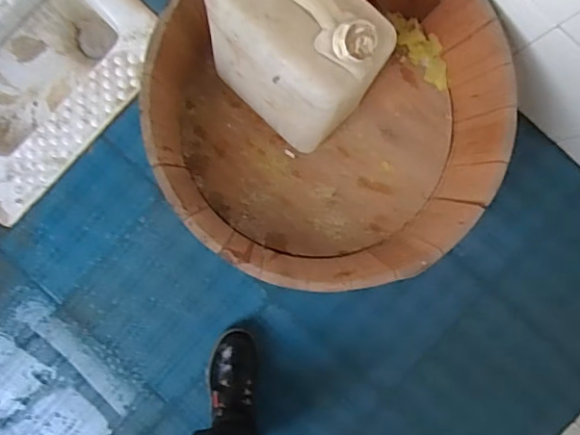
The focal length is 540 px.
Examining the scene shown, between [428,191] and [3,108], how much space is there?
0.892 m

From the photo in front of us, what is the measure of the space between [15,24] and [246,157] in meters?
0.573

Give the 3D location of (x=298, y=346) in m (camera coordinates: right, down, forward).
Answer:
(0.014, 0.254, 1.067)

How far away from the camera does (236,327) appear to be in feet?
3.452

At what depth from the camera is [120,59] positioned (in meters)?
1.046

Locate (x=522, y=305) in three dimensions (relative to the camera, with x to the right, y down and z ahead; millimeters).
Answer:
(442, 168, 1075)

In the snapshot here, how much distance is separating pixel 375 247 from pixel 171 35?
0.504m

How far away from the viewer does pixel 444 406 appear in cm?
104.8

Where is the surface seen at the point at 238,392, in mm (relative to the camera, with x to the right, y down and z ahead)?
(-93, 311, 961)

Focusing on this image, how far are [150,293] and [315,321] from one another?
32.6 cm

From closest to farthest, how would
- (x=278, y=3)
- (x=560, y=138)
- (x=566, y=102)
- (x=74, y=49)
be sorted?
(x=278, y=3)
(x=566, y=102)
(x=560, y=138)
(x=74, y=49)

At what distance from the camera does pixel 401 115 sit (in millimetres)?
1026

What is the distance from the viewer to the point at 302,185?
1005 mm

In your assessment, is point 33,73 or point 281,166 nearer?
point 281,166

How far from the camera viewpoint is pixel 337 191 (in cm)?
100.9

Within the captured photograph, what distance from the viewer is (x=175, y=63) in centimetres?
91.8

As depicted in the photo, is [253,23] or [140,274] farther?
[140,274]

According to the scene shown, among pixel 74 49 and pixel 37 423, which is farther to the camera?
pixel 74 49

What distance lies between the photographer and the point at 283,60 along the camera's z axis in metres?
0.719

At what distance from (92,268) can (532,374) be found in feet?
2.866

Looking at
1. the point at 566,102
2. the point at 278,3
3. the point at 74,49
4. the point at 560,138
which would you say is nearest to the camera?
the point at 278,3

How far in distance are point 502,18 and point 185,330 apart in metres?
0.776

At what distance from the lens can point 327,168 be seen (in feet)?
3.326
